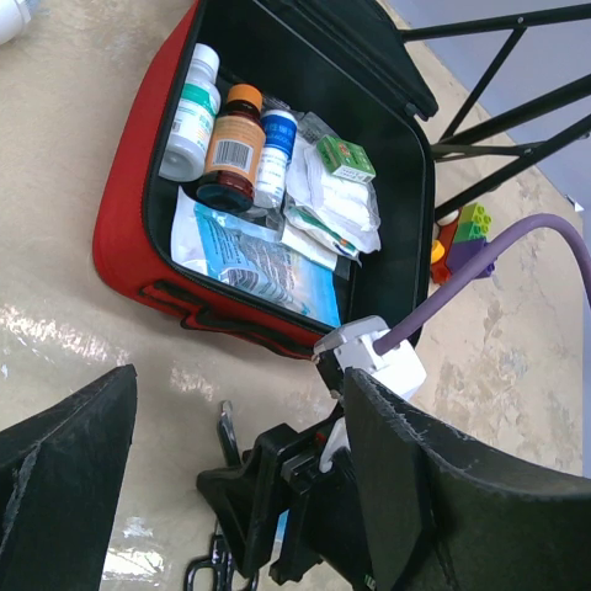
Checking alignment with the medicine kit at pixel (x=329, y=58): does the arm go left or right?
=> right
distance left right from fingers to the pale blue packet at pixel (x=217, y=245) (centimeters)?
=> left by 2.5 centimeters
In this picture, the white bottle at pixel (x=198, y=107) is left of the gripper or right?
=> left
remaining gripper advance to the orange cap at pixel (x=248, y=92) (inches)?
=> 11.5 inches
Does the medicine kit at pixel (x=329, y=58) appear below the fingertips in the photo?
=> no
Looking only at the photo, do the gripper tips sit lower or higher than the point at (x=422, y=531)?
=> higher
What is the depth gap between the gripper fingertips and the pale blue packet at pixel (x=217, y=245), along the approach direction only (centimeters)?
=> 18.2 centimeters
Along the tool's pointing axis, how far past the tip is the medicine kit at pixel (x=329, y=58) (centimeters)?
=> 31.9 centimeters
